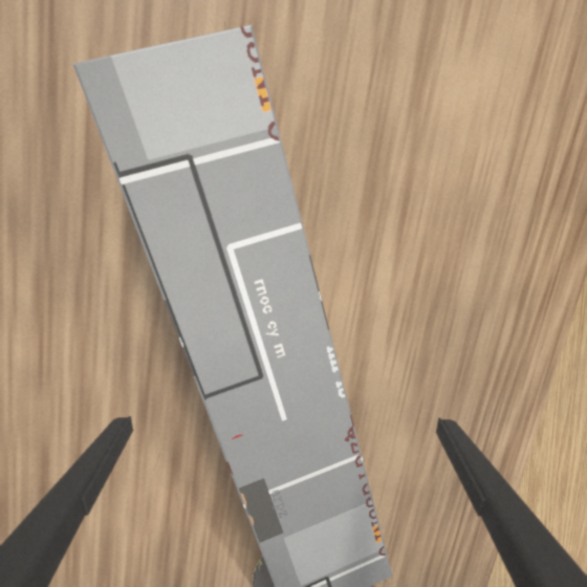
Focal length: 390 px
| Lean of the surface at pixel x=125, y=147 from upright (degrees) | 90 |
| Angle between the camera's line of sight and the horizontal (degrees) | 71 |
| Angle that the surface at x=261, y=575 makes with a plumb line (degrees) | 0 |
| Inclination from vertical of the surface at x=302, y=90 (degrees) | 90 |
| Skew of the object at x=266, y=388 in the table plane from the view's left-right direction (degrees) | 75 |
